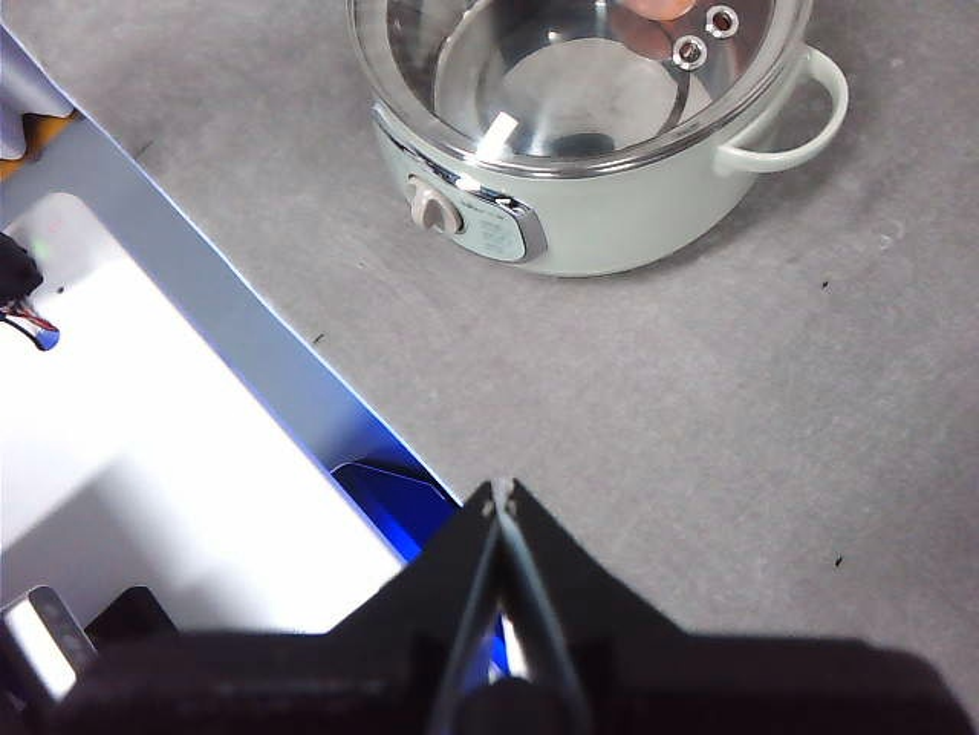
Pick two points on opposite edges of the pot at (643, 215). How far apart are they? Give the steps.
Actual size ≈ 23.4 cm
Opposite edges: (377, 138), (831, 138)
Apparent size = 831 − 377 = 454 px
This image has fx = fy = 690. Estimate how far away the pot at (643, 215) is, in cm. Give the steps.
Depth = focal length × actual size / apparent size = 690 × 23.4 / 454 = 35.6 cm
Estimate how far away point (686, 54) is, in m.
0.42
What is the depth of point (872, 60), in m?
0.47
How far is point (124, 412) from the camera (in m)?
0.47
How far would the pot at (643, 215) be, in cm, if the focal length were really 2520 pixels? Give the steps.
Depth = focal length × actual size / apparent size = 2520 × 23.4 / 454 = 129.9 cm
